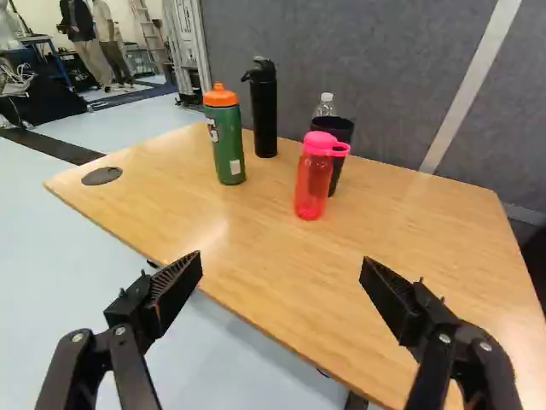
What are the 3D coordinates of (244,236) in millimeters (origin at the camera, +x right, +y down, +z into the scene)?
(-70, 44, 396)

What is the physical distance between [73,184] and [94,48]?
211.11 inches

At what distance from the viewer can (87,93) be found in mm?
4250

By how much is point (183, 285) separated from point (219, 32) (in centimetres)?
87.5

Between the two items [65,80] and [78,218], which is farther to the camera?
[65,80]

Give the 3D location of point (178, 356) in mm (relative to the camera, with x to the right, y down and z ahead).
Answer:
(-406, 570, 801)

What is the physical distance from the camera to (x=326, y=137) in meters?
0.341

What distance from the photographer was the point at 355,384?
23.0 centimetres

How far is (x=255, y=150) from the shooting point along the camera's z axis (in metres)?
0.647

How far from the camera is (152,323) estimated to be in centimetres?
11.4

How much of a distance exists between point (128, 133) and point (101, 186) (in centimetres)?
273.2

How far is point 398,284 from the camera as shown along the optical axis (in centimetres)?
13.8

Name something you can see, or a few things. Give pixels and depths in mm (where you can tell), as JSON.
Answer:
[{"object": "red bottle", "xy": [313, 180], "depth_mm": 375}, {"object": "tall black bottle", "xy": [264, 111], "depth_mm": 558}, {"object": "black cup", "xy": [339, 136]}, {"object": "tabletop", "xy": [136, 178], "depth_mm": 528}, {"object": "green bottle", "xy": [225, 141], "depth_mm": 447}, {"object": "clear bottle", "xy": [325, 104]}]

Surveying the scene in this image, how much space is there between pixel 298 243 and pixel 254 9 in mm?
713

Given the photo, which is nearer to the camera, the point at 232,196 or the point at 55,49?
the point at 232,196

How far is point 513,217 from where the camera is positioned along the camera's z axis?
575 mm

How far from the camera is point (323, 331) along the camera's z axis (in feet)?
0.895

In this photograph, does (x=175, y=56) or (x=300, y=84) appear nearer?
(x=300, y=84)
